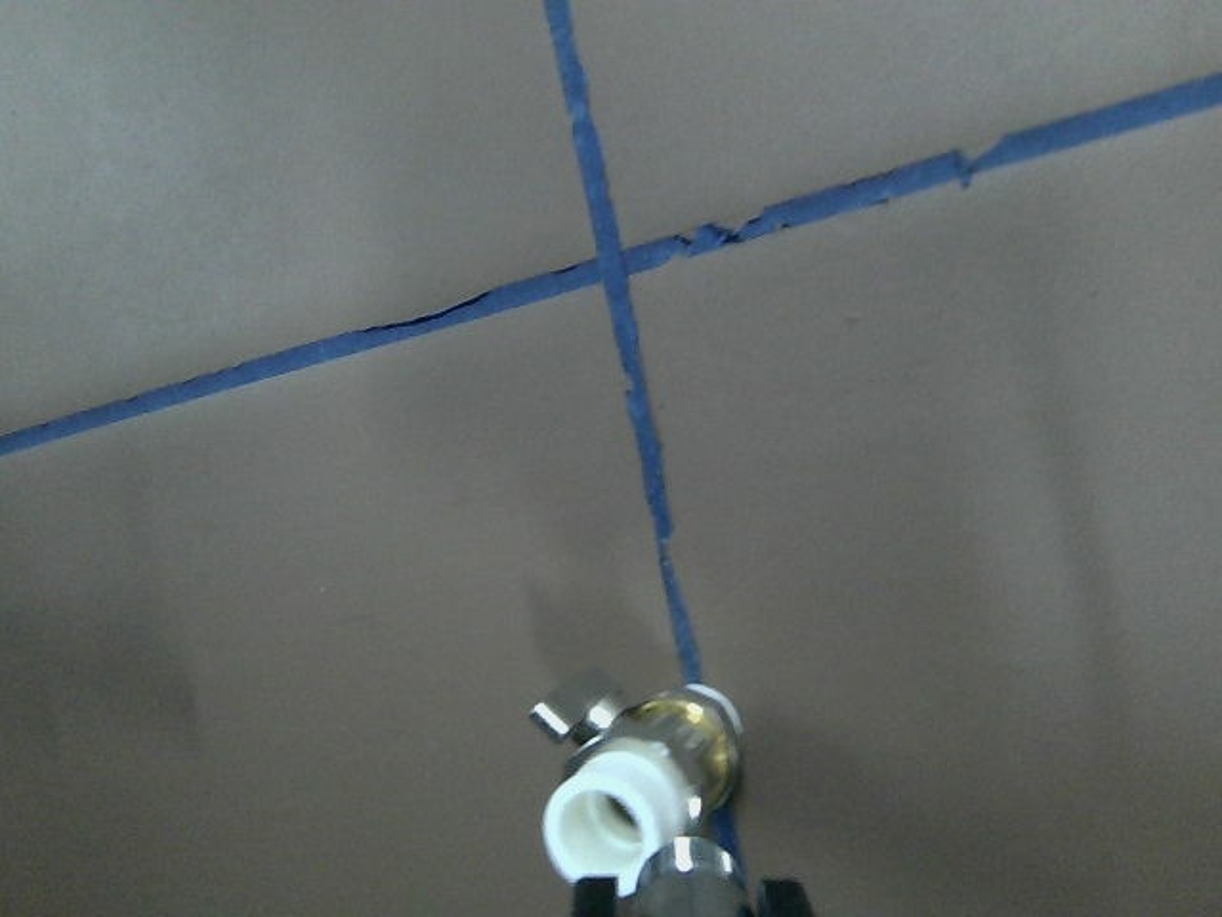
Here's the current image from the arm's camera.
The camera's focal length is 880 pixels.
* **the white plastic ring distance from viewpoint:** 11.7 in.
